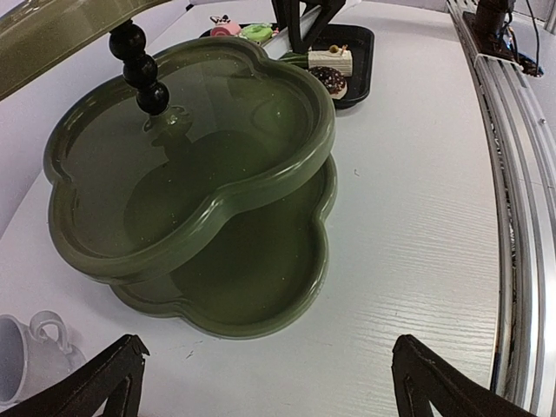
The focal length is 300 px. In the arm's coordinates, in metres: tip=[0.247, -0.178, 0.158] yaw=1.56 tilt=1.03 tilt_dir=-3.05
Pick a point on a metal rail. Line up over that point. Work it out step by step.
Metal rail: at (512, 218)
Spot straight below the gripper: (303, 367)
Gap right in the image ~ 0.246 m
Gap up in the image ~ 0.119 m
Image right, in the arm's axes = (cos(yaw), sin(yaw)) = (cos(1.56), sin(1.56)) = (0.011, 1.000)
Image up, in the arm's axes = (-sin(yaw), cos(yaw)) = (-1.000, 0.011)
Move = gap right * image right + gap up * image up = 0.246 * (0.011, 1.000) + 0.119 * (-1.000, 0.011) = (-0.116, 0.247) m
Goal = tip + move = (0.247, -0.178) + (-0.116, 0.247) = (0.131, 0.069) m
Length of the move = sqrt((-0.116)**2 + 0.247**2) = 0.273 m
Lined up before moving (within 0.02 m)? 0.273 >= 0.02, so no
